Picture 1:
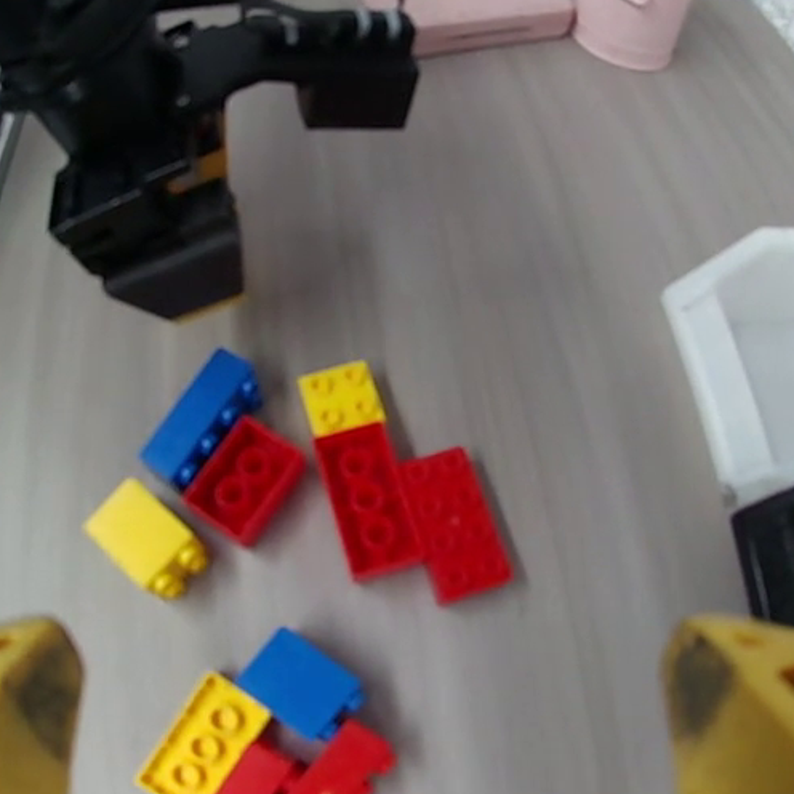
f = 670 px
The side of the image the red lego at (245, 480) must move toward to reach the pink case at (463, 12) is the right.
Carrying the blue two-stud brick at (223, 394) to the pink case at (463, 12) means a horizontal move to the right in the frame.
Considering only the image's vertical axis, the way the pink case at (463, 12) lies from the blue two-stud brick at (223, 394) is up.
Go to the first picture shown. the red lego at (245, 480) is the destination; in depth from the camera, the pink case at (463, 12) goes closer
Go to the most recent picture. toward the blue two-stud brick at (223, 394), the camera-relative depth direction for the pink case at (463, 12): closer
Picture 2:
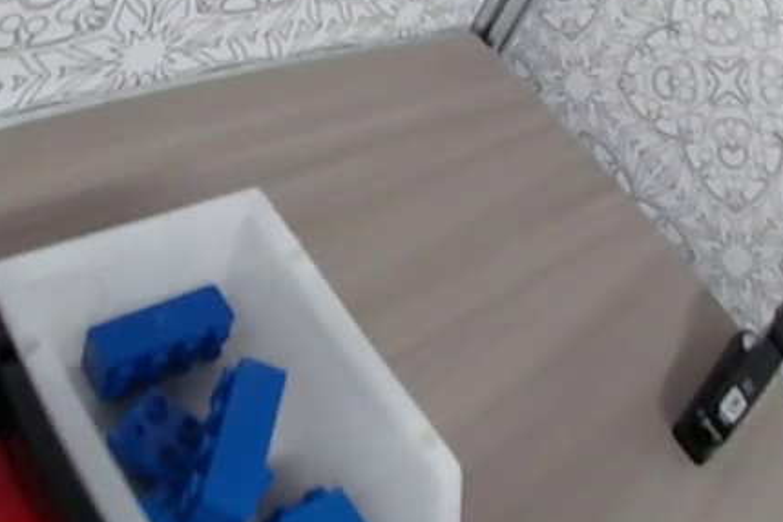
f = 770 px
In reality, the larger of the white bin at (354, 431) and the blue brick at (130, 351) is the white bin.
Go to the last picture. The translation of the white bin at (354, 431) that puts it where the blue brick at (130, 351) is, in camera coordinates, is 9 cm left, 3 cm up and 1 cm forward.
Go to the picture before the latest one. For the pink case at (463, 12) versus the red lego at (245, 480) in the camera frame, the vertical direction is up.
